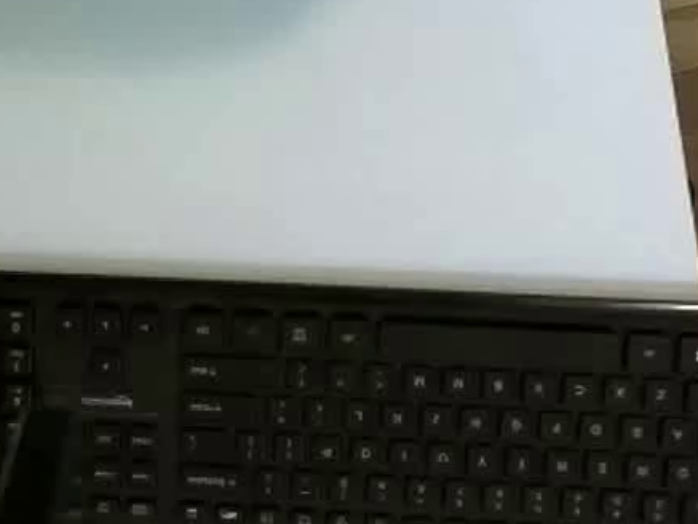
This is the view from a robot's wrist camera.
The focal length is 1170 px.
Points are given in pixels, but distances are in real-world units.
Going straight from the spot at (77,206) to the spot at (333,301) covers 0.135 m.
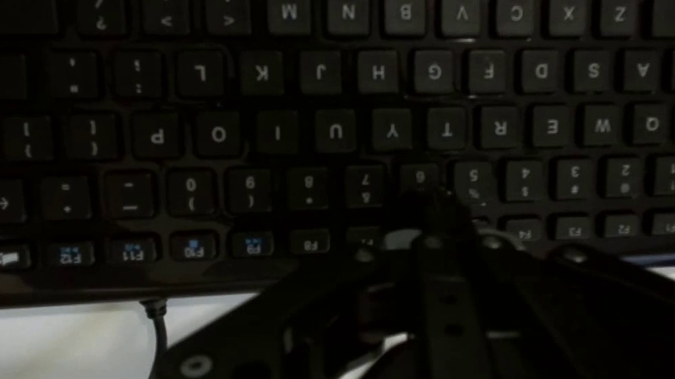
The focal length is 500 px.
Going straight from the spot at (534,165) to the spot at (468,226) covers 0.051 m.
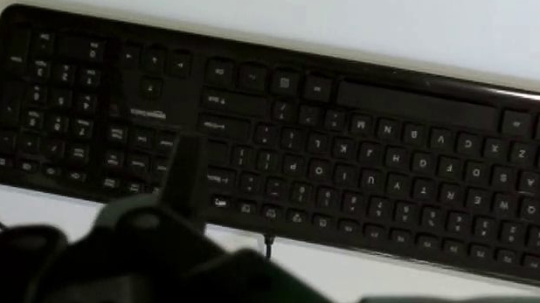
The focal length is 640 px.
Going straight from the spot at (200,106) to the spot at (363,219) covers 0.144 m.
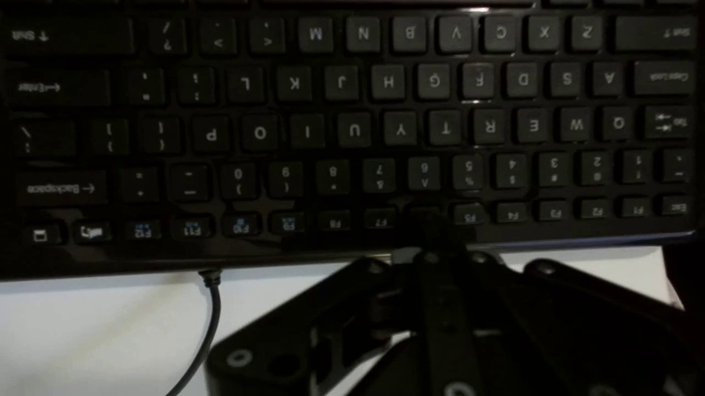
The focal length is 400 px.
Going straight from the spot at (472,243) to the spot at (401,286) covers 0.065 m.
